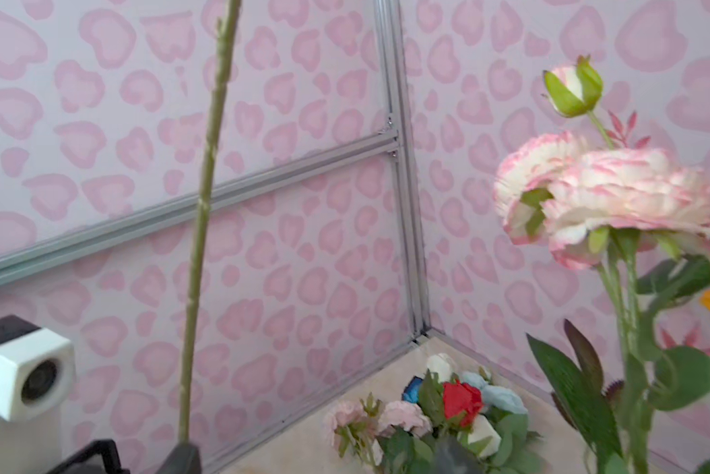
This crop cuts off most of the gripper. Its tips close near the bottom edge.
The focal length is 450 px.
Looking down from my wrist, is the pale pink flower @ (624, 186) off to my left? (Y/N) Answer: N
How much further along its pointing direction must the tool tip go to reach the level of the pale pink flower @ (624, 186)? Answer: 12.3cm
